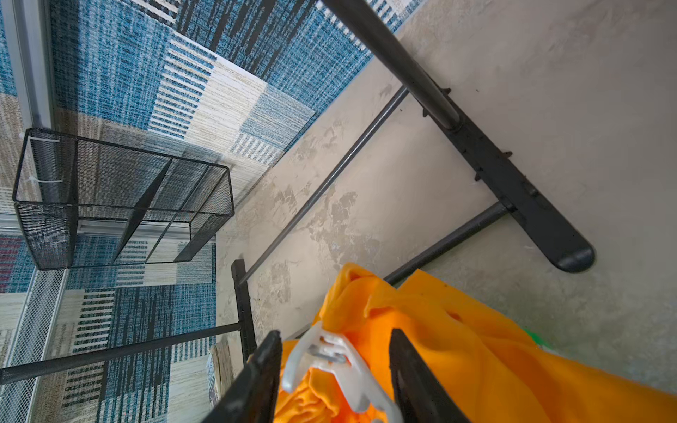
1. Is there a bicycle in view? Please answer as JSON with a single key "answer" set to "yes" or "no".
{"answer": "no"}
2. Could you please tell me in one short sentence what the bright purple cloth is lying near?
The bright cloth is actually orange, not purple, and it is near the dark metal bars of a rack.
3. I'd like to know the distance between the point at <64, 81> and the spot at <329, 360>.
Roughly 53.2 centimetres in a straight line.
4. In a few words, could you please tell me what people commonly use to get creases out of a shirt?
A clothes iron
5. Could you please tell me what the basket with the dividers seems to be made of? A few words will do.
Black metal mesh
6. The point at <122, 30> or the spot at <329, 360>: which one is farther away from the camera?
That would be the point at <122, 30>.
